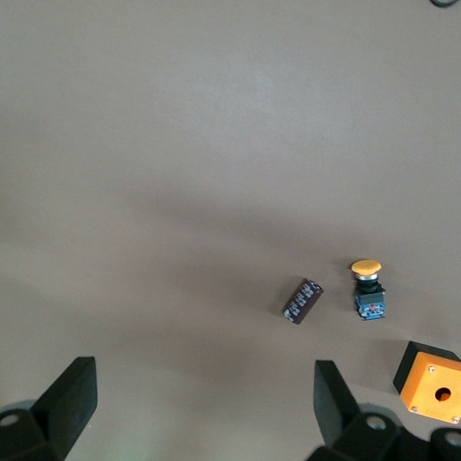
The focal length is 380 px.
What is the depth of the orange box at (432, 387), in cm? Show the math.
True span ~ 9.8 cm
Opposite edges: (422, 414), (447, 351)
Span in the image = sqrt((447 - 422)**2 + (414 - 351)**2) = 68 px
Distance from the camera = focal length * true span / span in the image = 380 * 9.8 / 68 = 54.8 cm
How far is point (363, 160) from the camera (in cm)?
50.5
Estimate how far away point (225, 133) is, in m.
0.508
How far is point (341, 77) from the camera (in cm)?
48.5
